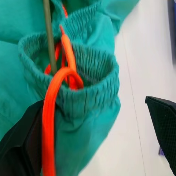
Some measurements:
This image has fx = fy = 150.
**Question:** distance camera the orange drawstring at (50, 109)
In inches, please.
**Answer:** 2.8 inches

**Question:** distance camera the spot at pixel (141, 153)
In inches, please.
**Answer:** 14.2 inches

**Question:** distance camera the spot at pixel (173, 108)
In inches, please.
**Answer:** 3.0 inches

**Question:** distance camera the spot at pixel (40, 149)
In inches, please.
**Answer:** 2.7 inches

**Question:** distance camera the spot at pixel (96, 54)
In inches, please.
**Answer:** 3.9 inches

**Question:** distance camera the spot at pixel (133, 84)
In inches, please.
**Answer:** 13.5 inches

